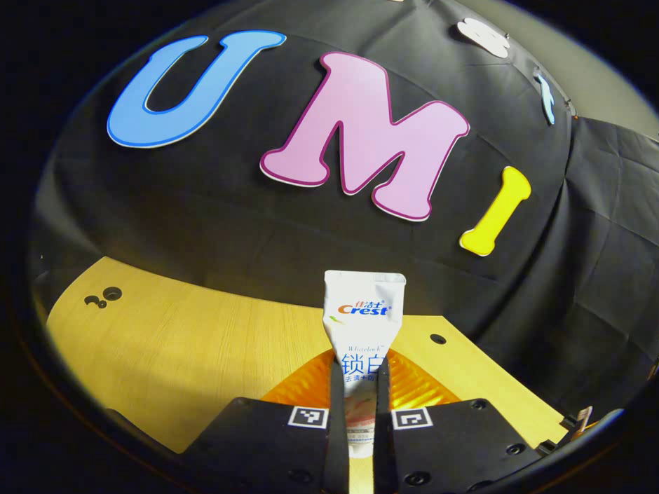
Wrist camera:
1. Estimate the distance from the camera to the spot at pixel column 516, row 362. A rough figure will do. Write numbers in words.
twenty-two inches
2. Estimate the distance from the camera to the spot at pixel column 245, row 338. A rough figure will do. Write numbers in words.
fifteen inches
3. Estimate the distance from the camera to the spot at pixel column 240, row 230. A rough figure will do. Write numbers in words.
sixteen inches
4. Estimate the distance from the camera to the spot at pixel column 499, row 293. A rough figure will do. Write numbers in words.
twenty-six inches
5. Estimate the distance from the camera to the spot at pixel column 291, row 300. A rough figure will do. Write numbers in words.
twenty-one inches
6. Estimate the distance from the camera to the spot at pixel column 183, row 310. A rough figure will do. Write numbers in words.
fifteen inches
